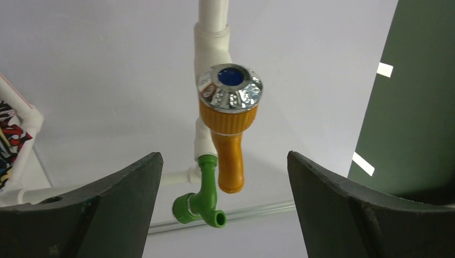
The sideways correction needed to align the end effector with the green faucet is 4cm to the left.
To be level with the green faucet, the gripper must still advance 3cm.
